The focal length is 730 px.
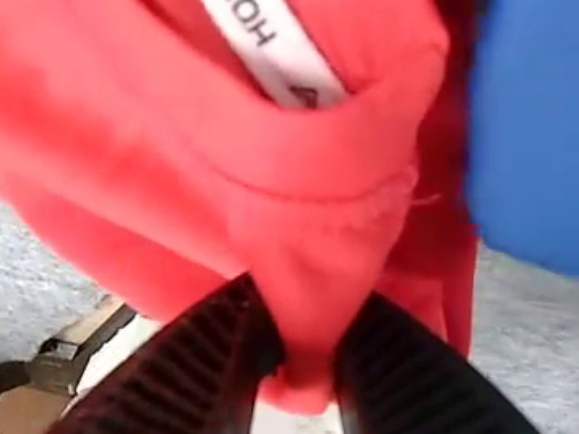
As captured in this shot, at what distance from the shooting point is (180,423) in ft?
0.313

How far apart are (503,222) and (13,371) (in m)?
0.238

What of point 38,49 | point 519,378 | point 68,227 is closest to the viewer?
point 38,49

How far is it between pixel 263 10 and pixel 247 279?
0.146ft

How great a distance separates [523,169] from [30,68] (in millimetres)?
101

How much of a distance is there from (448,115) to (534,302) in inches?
3.49

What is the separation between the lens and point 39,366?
0.959ft

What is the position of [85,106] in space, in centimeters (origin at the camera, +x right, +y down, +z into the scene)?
(-4.1, -2.3, 15.3)

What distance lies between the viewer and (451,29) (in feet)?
0.401

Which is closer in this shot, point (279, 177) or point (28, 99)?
point (279, 177)

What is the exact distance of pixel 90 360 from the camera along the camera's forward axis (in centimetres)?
27.7

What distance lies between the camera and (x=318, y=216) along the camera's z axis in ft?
0.350

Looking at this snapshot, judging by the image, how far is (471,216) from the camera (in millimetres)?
120

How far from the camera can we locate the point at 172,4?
108 millimetres

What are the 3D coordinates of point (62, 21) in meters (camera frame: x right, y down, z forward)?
(-0.043, -0.037, 0.143)

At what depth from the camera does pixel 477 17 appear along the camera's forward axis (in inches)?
4.88

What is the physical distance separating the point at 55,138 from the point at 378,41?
0.083m

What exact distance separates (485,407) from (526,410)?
158 mm

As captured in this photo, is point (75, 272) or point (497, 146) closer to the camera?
point (497, 146)

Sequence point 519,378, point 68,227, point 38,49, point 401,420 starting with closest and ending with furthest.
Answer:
point 401,420
point 38,49
point 68,227
point 519,378

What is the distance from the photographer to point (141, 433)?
0.093 metres

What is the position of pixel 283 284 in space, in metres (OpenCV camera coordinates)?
(-0.001, 0.010, 0.115)
